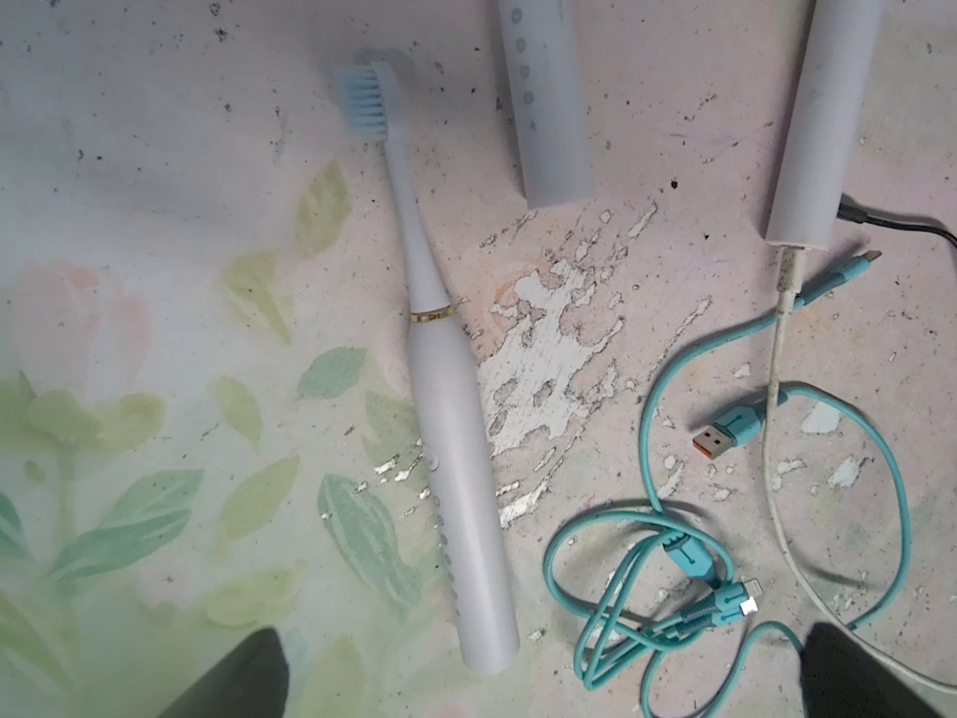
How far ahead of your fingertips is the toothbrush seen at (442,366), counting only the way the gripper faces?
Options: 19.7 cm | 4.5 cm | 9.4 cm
9.4 cm
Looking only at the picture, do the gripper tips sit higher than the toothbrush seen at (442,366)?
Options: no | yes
no
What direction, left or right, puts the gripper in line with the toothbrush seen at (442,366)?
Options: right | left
left
